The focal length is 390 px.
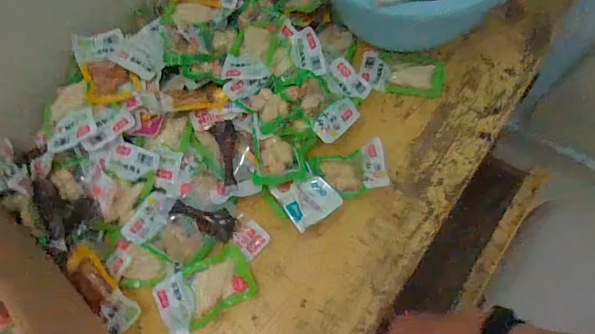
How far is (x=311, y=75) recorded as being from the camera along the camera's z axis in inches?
24.46

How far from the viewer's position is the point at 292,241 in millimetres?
560

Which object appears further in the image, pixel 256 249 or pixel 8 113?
pixel 8 113

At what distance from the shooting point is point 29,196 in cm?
58.8

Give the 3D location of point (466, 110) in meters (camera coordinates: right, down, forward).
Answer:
(0.268, -0.090, 0.618)

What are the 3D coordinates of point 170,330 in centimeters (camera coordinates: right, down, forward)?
(-17.5, 22.6, 53.8)

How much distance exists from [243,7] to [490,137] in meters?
0.47

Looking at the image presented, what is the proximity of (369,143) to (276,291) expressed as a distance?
258 mm

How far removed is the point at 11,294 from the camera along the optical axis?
0.50 m

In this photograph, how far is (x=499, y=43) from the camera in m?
0.66

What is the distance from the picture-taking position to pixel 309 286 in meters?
0.54

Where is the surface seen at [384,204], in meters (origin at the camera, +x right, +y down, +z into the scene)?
(0.130, 0.055, 0.580)

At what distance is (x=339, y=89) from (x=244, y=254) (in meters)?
0.30

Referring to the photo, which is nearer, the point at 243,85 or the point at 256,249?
the point at 256,249

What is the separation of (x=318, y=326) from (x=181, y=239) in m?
0.23

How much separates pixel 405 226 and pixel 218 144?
308 millimetres

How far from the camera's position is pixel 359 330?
51.2 centimetres

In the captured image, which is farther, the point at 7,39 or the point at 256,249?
the point at 7,39

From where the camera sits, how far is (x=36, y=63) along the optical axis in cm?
71.2

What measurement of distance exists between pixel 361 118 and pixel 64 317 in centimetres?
51.9

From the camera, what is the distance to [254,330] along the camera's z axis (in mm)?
529
